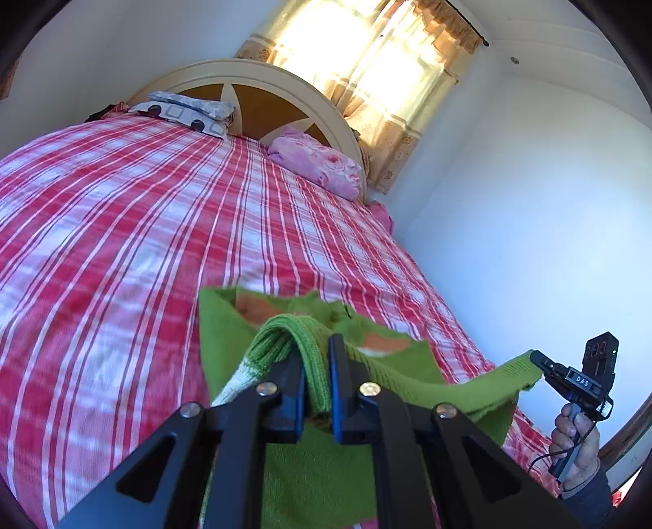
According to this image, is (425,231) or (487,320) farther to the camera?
(425,231)

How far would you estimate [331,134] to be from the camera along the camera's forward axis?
1.504 meters

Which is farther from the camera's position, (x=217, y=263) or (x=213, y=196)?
(x=213, y=196)

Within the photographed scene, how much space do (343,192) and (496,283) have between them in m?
1.187

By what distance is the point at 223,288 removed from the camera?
299mm

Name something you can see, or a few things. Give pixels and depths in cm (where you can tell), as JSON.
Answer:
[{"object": "cream headboard", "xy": [261, 73], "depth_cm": 114.3}, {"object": "patterned pillow", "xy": [191, 114], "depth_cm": 97.4}, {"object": "small green knit garment", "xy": [326, 468]}, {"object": "pink pillow", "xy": [322, 162], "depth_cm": 126.7}]

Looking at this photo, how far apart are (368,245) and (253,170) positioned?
20.60 inches

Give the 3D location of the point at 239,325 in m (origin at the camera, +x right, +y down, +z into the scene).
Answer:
(-0.087, 0.053, 0.260)

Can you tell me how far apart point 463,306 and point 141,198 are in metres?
1.876

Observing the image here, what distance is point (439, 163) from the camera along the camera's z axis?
1.900 meters

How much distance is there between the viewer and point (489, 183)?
61.03 inches

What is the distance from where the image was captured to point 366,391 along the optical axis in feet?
0.259

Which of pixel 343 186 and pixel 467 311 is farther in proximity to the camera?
pixel 467 311

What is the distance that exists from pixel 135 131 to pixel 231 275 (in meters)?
0.826

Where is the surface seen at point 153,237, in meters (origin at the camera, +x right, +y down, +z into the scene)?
(-0.246, -0.059, 0.309)

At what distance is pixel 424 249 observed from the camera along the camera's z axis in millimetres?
2061

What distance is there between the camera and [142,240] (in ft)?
0.958

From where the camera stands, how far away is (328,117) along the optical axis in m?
1.423
